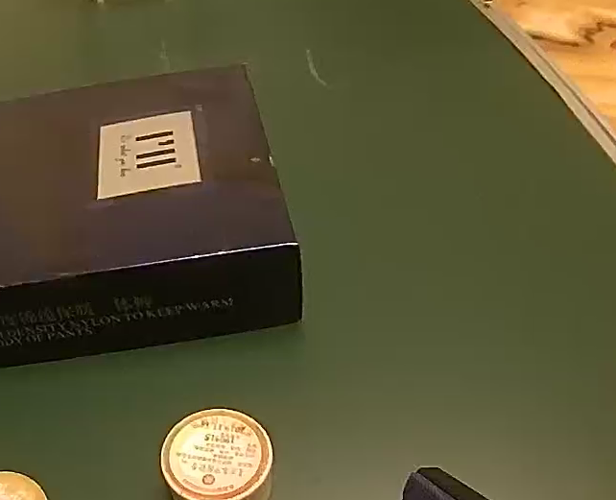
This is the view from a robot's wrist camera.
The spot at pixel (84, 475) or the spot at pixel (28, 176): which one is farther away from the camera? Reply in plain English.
The spot at pixel (28, 176).
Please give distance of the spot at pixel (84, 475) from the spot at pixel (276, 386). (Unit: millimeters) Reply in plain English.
Best guess: 90 mm.
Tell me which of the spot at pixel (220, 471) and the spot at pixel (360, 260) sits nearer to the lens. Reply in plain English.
Closer: the spot at pixel (220, 471)
